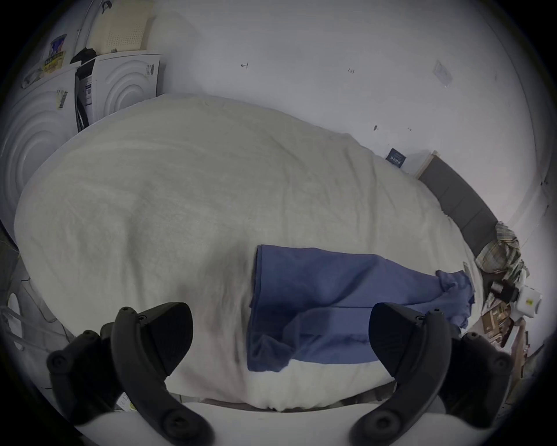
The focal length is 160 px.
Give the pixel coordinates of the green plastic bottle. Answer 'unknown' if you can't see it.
unknown
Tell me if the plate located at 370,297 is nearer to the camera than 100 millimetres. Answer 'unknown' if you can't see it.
unknown
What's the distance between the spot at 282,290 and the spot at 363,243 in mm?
192
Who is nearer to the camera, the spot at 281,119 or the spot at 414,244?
spot at 414,244
